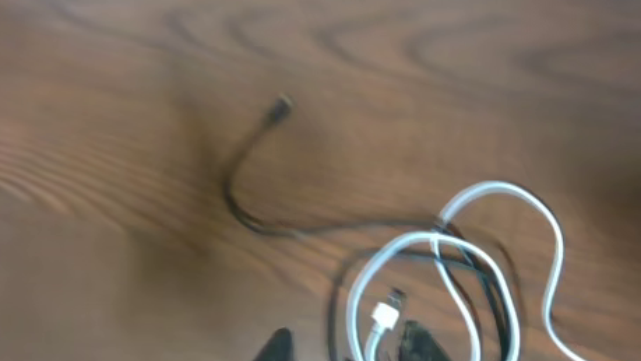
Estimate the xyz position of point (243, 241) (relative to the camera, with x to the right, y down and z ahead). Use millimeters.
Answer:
(-69, 55, 411)

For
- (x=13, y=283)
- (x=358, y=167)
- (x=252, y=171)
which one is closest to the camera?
(x=358, y=167)

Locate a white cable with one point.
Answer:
(559,256)

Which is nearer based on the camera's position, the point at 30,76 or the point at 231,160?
the point at 231,160

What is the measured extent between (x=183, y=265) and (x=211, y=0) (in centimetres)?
31.0

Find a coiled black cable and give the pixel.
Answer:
(497, 323)

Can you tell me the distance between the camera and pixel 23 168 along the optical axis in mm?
526

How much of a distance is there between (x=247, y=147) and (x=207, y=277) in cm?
13.0

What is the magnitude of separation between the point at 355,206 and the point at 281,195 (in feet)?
0.23

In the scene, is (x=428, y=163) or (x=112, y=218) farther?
(x=112, y=218)

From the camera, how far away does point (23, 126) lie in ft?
1.81

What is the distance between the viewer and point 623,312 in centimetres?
30.4

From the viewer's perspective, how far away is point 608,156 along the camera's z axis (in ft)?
1.14

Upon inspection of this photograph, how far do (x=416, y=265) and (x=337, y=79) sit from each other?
0.651ft

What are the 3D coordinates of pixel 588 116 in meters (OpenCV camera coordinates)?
(0.219, -0.052, 0.363)

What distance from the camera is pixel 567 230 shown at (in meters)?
0.34

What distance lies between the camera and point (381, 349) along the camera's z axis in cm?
34.1

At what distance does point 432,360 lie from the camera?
0.07 m

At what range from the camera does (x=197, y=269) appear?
0.41 m
